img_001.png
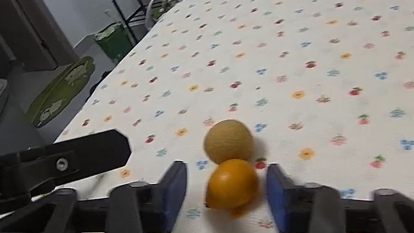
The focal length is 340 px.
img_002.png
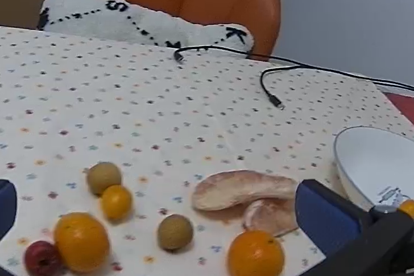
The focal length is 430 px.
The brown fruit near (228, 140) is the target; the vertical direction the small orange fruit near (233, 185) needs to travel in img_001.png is up.
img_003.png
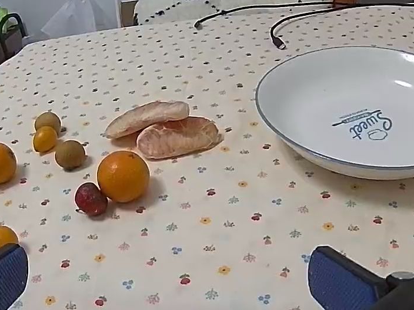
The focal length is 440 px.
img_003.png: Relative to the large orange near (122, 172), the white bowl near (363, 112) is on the right in the image.
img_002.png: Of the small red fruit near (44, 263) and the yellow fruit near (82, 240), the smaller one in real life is the small red fruit.
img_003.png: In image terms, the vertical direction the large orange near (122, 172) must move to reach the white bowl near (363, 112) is up.
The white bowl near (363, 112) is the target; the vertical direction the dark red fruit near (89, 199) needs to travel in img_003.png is up.
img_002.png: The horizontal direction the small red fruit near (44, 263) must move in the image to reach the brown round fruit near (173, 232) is right.
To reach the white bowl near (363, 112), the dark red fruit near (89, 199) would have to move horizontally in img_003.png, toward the right.
